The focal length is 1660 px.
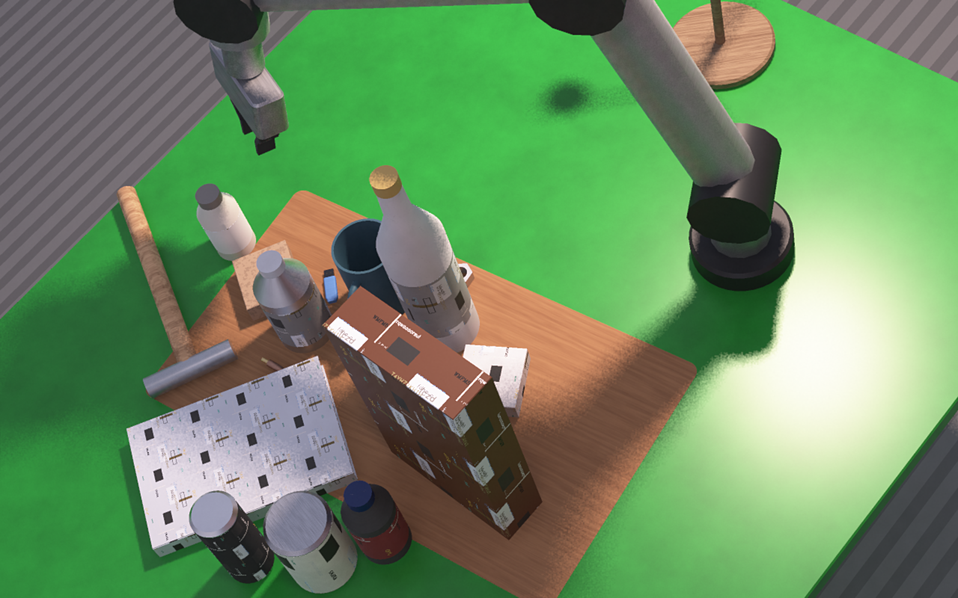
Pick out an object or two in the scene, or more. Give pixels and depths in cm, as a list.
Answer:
- plug (272, 364): 194.5 cm
- can (231, 537): 171.5 cm

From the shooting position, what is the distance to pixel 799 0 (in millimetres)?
3021

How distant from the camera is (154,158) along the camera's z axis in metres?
3.136

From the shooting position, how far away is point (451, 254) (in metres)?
1.800

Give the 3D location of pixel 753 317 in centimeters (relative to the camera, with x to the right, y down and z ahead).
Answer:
(30.7, 2.1, 185.8)

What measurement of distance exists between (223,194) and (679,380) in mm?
590

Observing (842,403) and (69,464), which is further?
(69,464)

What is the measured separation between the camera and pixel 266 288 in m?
1.863

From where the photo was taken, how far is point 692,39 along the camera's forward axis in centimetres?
206.7

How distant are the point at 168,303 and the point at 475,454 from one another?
0.557 m

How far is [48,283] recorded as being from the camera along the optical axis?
2.088 metres

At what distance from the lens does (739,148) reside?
1733 millimetres

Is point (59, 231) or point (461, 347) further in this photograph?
point (59, 231)

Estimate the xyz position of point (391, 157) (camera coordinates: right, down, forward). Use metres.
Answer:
(-0.110, -0.178, 2.083)

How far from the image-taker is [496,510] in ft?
5.622

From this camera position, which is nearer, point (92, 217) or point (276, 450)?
point (276, 450)

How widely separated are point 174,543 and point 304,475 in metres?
0.161

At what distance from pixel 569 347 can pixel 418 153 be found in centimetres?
35.4
